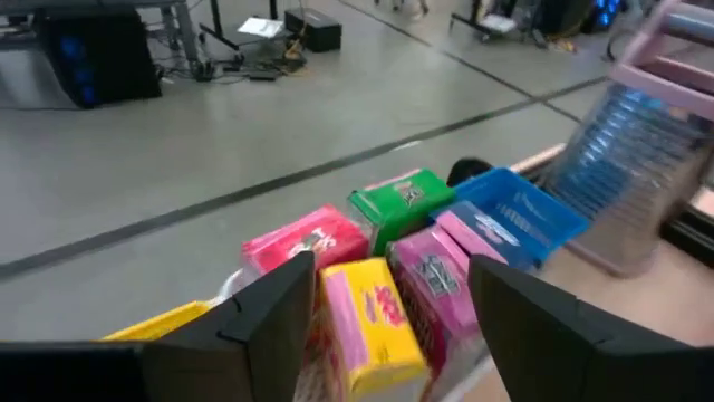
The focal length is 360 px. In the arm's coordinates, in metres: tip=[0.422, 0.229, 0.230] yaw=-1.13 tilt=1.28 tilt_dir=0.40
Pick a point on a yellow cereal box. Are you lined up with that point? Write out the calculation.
Yellow cereal box: at (375, 364)
Where the gripper would land if lowered vertically: (359, 389)
Error right in the picture ≈ 0.007 m
Error up in the picture ≈ 0.010 m
Picture right, in the arm's axes = (cos(yaw), sin(yaw)) = (cos(-1.13), sin(-1.13)) = (0.427, -0.904)
Picture up, in the arm's axes = (-sin(yaw), cos(yaw)) = (0.904, 0.427)
Move = error right × picture right + error up × picture up = 0.007 × (0.427, -0.904) + 0.010 × (0.904, 0.427) = (0.012, -0.002) m
Target = tip + move = (0.422, 0.229) + (0.012, -0.002) = (0.434, 0.227) m
Distance to move = √(0.012² + (-0.002)²) = 0.012 m
Lined up (within 0.02 m)? 0.012 < 0.02, so yes
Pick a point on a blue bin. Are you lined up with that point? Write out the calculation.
Blue bin: at (543, 223)
Where the gripper would land if lowered vertically: (359, 389)
Error right in the picture ≈ 0.214 m
Error up in the picture ≈ 0.229 m
Picture right, in the arm's axes = (cos(yaw), sin(yaw)) = (cos(-1.13), sin(-1.13)) = (0.427, -0.904)
Picture up, in the arm's axes = (-sin(yaw), cos(yaw)) = (0.904, 0.427)
Move = error right × picture right + error up × picture up = 0.214 × (0.427, -0.904) + 0.229 × (0.904, 0.427) = (0.298, -0.096) m
Target = tip + move = (0.422, 0.229) + (0.298, -0.096) = (0.720, 0.133) m
Distance to move = √(0.298² + (-0.096)²) = 0.313 m
Lined up (within 0.02 m)? 0.313 ≥ 0.02, so no
